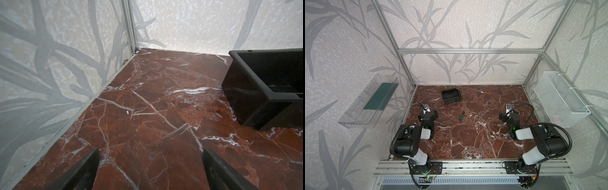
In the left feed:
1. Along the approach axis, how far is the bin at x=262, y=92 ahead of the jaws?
Around 6.1 centimetres.
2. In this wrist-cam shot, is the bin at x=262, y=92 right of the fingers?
Yes.
